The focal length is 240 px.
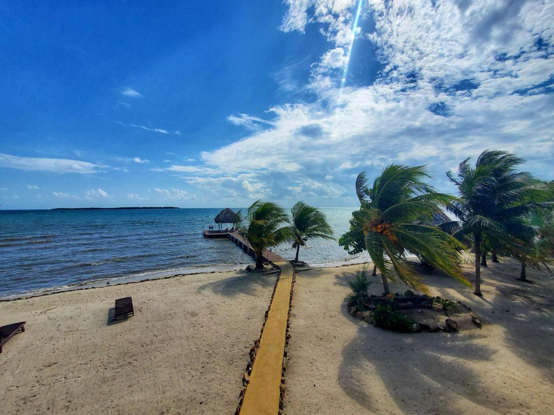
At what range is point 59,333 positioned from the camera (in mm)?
7242

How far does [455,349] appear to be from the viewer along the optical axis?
19.3 ft

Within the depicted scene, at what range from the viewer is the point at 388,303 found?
793 cm

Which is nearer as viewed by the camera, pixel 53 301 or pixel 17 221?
pixel 53 301

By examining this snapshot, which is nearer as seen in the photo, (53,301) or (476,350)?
(476,350)

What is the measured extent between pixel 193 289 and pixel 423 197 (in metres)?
10.0

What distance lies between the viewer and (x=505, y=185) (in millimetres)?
8656

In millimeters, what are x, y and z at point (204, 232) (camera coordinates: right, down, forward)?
(-10550, 3694, 34562)

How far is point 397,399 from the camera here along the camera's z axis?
4395 mm

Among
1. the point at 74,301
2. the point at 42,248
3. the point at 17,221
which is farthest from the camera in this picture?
the point at 17,221

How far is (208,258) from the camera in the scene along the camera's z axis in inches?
792

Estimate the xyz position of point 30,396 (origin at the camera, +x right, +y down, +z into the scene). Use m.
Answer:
(-5.01, 3.85, 4.83)

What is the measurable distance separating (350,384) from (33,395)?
649 cm

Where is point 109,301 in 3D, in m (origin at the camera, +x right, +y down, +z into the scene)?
(-6.82, 3.84, 9.68)

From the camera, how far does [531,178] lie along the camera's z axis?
865 centimetres

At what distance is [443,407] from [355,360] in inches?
68.7

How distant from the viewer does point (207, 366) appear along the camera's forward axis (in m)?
5.52

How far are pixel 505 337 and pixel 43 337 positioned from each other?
1317 cm

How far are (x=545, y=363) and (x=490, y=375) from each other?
71.7 inches

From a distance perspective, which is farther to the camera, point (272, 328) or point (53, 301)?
point (53, 301)

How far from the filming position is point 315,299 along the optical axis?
9.40 m

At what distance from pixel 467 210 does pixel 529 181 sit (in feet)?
6.59

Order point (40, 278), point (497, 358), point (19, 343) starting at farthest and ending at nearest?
1. point (40, 278)
2. point (19, 343)
3. point (497, 358)
